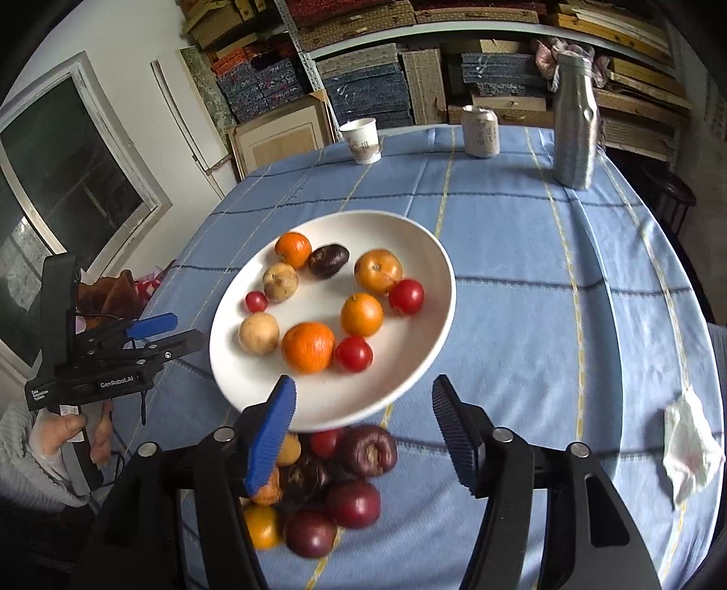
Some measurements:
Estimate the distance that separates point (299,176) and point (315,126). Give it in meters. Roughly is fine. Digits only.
0.86
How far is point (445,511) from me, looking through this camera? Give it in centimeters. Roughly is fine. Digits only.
15
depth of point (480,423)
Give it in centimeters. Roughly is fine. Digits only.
8
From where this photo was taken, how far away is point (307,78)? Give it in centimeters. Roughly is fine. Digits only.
106
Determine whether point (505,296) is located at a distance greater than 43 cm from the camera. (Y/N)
N
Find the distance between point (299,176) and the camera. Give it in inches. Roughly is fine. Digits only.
22
